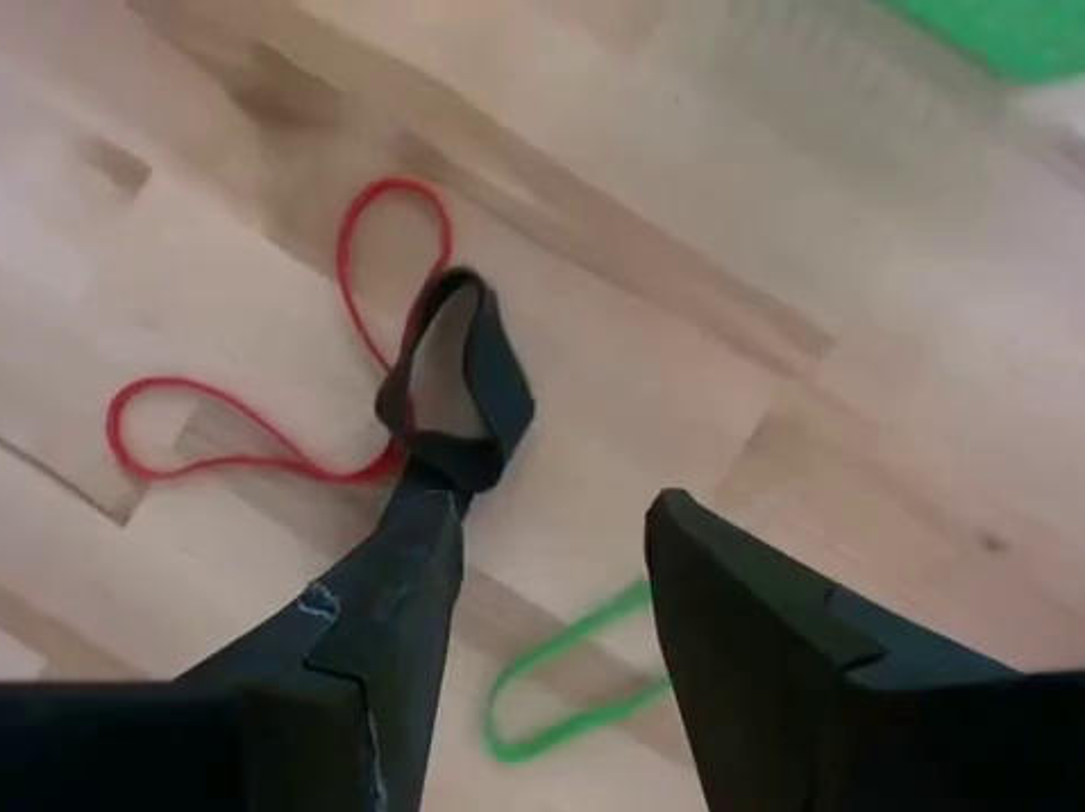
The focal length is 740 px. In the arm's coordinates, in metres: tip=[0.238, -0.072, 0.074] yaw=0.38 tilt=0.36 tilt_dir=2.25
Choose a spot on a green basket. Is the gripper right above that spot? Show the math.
Green basket: at (1045, 41)
Spot straight below the gripper: (569, 465)
Offset right in the image ≈ 0.110 m
Offset up in the image ≈ 0.101 m
Image right, in the arm's axes = (cos(yaw), sin(yaw)) = (cos(0.38), sin(0.38)) = (0.929, 0.371)
Image up, in the arm's axes = (-sin(yaw), cos(yaw)) = (-0.371, 0.929)
Move = offset right * image right + offset up * image up = 0.110 * (0.929, 0.371) + 0.101 * (-0.371, 0.929) = (0.065, 0.135) m
Goal = tip + move = (0.238, -0.072) + (0.065, 0.135) = (0.303, 0.063) m
Distance to move = sqrt(0.065^2 + 0.135^2) = 0.150 m
Lined up (within 0.02 m)? 0.150 >= 0.02, so no
